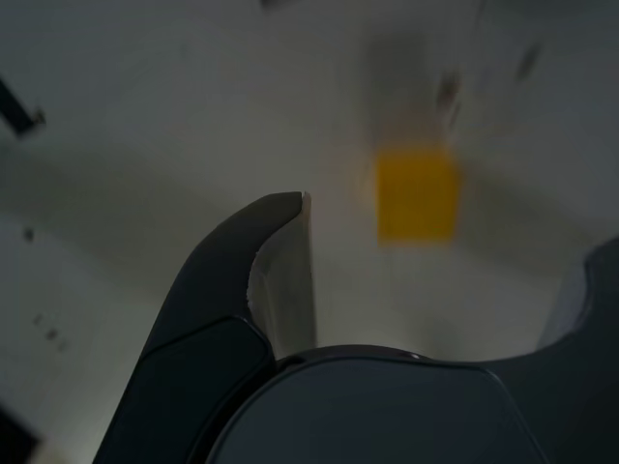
Which object lies further away from the lens, the spot at pixel (557, 272) or the yellow cube at (415, 193)?
=> The spot at pixel (557, 272)
the camera and the spot at pixel (280, 191) less than 10 centimetres apart?
=> No
Is the spot at pixel (114, 89) more than 60 centimetres from where the picture was taken?
=> No
Guess how far the spot at pixel (255, 29) is from the lens. Measure in centimetres.
=> 20.1 centimetres
